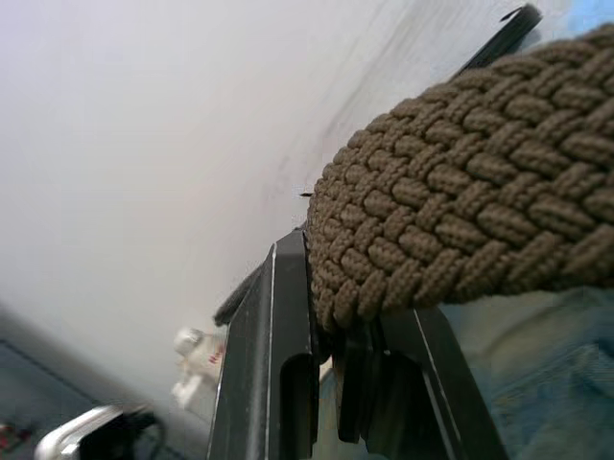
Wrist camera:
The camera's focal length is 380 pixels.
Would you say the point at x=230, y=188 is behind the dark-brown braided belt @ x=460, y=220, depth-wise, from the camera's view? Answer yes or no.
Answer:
yes
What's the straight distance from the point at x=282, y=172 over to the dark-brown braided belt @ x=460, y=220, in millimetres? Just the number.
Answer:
695
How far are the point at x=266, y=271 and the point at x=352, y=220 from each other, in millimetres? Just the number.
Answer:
21
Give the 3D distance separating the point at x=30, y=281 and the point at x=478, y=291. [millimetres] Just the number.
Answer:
1049
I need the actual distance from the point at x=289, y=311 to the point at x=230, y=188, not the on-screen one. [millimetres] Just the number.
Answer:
708
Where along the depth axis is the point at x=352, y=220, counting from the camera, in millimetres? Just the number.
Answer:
67
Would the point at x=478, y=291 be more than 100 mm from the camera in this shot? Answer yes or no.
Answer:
no
